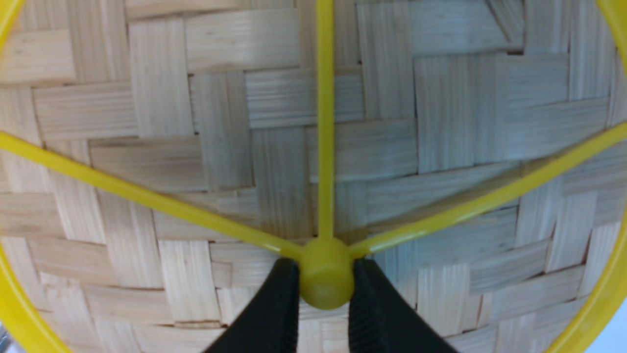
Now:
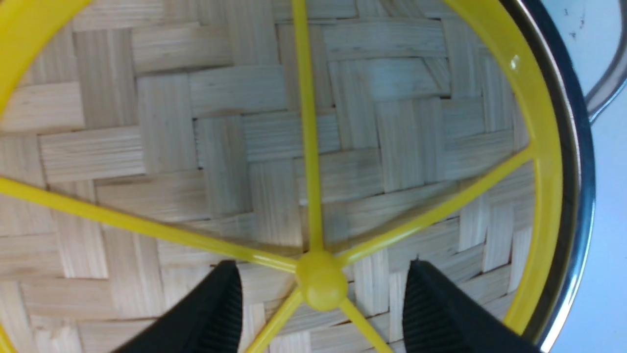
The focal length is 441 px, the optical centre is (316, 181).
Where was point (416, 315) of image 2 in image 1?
on the gripper
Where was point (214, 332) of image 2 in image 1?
on the gripper
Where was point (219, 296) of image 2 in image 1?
on the gripper
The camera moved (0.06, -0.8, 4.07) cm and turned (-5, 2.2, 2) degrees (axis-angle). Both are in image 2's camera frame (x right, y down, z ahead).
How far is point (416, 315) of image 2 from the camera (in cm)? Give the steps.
In image 1: it moves with the camera, so can't triangulate
Depth by eye ≈ 10.8 cm
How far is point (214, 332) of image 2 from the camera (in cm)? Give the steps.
In image 1: it moves with the camera, so can't triangulate
Depth by eye ≈ 9.1 cm
